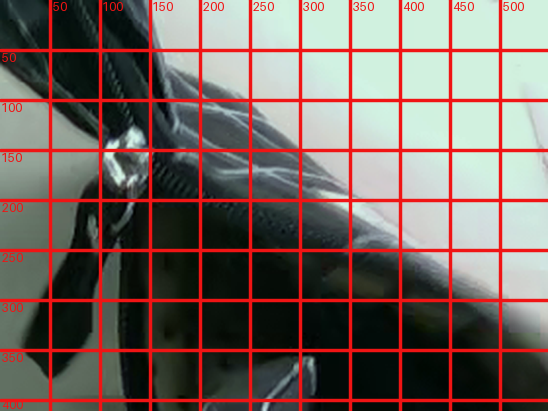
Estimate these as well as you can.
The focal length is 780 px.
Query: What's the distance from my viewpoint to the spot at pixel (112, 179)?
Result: The camera is 14.3 centimetres from the spot at pixel (112, 179).
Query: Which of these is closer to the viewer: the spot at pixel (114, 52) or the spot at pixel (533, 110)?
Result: The spot at pixel (114, 52) is the nearer one.
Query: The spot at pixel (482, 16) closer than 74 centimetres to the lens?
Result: Yes
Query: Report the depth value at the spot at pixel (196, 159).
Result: 14.9 centimetres, roughly.
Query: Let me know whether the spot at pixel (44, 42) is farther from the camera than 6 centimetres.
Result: Yes
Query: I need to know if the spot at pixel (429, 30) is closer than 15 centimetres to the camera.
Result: No
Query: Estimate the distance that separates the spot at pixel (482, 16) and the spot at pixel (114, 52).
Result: Around 27.3 centimetres.
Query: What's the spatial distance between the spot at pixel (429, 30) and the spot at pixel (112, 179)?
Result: approx 25.1 centimetres
